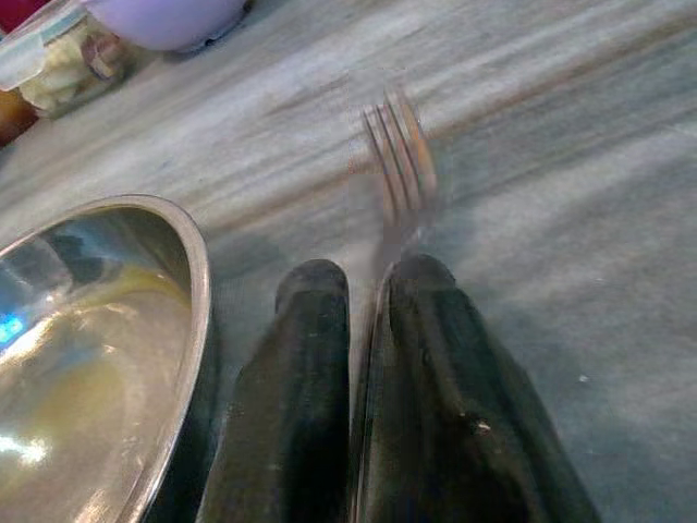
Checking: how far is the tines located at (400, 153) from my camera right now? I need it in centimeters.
About 14.7 centimeters

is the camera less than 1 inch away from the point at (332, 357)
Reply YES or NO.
NO

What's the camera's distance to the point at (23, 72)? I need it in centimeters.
About 34.9 centimeters

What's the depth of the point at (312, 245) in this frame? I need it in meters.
About 0.138 meters

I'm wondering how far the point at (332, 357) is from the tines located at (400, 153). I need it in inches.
About 3.8 inches

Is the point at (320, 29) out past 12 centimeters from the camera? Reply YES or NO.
YES

